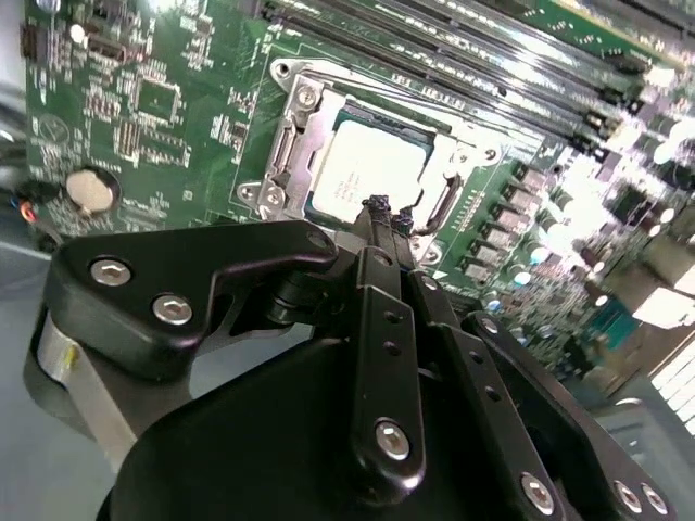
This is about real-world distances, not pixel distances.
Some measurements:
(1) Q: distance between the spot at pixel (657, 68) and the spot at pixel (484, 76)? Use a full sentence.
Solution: The actual distance between the spot at pixel (657, 68) and the spot at pixel (484, 76) is close to 5.9 cm.
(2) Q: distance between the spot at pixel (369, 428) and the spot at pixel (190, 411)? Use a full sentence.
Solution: The actual distance between the spot at pixel (369, 428) and the spot at pixel (190, 411) is close to 2.6 cm.
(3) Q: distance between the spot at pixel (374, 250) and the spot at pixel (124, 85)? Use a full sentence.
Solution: The actual distance between the spot at pixel (374, 250) and the spot at pixel (124, 85) is close to 12.9 cm.
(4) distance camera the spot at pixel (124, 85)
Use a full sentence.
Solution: From the viewpoint of this photo, the spot at pixel (124, 85) is 17.3 cm away.
